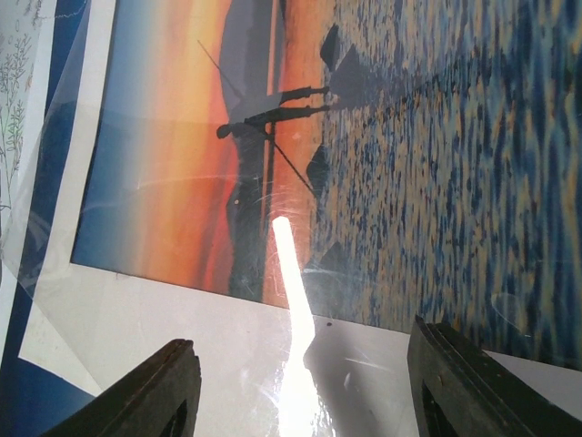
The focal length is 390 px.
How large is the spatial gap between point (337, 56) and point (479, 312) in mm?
88

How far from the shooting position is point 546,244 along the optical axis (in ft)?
0.287

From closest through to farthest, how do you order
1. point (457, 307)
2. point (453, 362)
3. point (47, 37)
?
point (453, 362) < point (457, 307) < point (47, 37)

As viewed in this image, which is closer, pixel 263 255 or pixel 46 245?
pixel 263 255

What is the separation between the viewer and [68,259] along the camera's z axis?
192mm

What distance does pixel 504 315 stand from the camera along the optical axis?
0.295ft

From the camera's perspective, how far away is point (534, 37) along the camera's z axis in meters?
0.096

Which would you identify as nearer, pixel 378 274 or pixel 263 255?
pixel 378 274

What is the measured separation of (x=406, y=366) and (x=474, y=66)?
0.081 m

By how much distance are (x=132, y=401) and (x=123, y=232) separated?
0.398 feet

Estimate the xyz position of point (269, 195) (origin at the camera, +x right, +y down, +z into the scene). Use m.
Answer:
(-0.007, -0.008, 0.133)

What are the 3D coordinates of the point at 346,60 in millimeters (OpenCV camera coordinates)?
(18, -50, 125)

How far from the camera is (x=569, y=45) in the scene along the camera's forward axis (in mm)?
91

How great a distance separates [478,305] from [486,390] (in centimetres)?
3.5

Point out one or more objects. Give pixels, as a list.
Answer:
- clear sheet [46,228]

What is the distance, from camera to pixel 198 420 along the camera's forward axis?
133mm

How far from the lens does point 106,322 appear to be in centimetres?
16.8

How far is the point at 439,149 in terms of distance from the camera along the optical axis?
0.342ft
